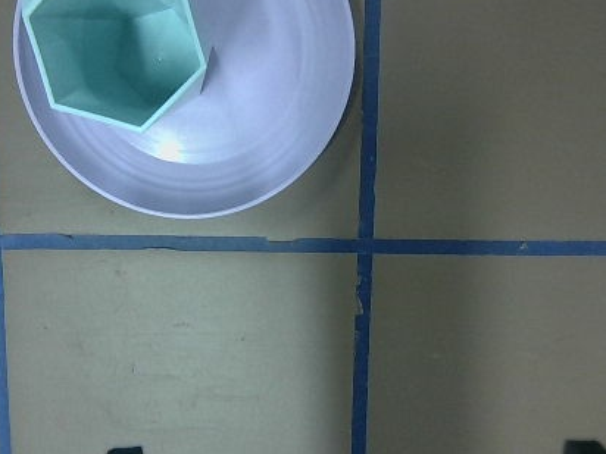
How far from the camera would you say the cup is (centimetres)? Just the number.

40.4

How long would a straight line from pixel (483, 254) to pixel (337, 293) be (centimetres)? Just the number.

9.8

